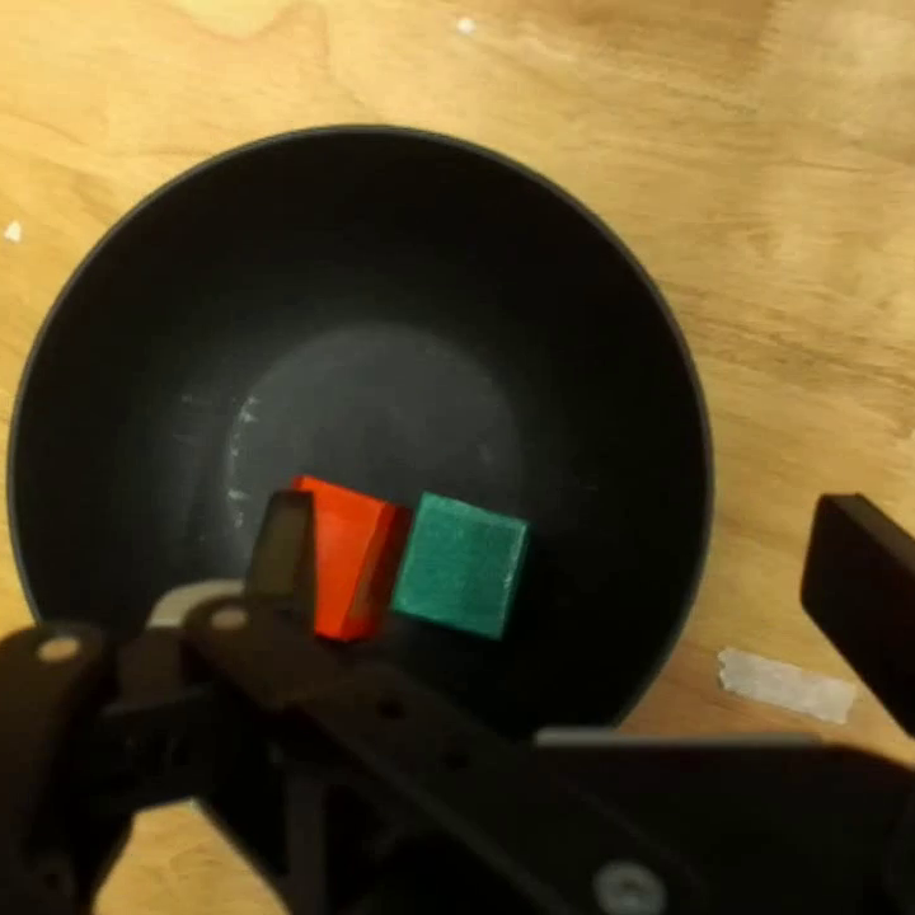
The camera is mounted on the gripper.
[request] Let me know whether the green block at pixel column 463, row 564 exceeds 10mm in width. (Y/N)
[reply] Y
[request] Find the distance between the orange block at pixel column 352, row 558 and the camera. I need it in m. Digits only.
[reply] 0.252
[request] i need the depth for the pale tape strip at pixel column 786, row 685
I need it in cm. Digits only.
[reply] 27.3
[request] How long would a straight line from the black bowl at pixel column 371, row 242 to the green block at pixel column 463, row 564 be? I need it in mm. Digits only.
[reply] 95
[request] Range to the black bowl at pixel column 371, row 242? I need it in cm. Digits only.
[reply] 26.5
